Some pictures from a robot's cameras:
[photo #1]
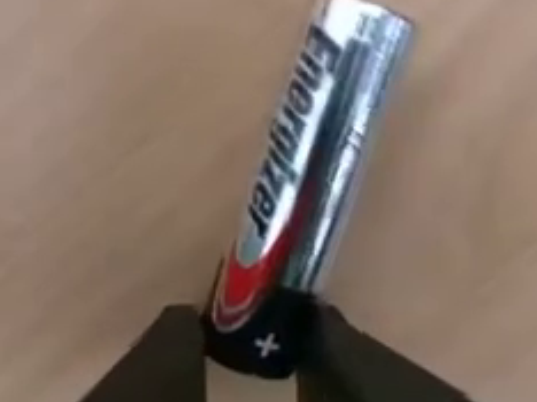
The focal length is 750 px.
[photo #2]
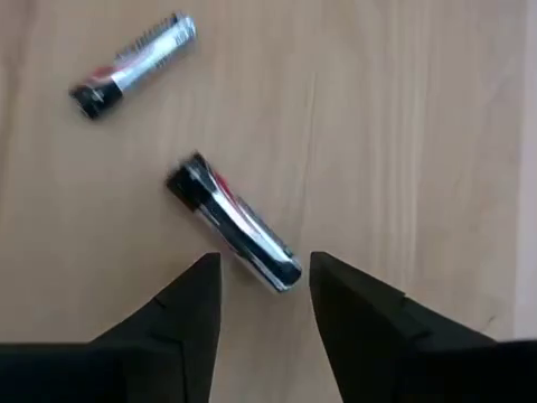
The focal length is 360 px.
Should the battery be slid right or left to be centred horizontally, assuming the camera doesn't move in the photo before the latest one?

Left

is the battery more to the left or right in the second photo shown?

Left

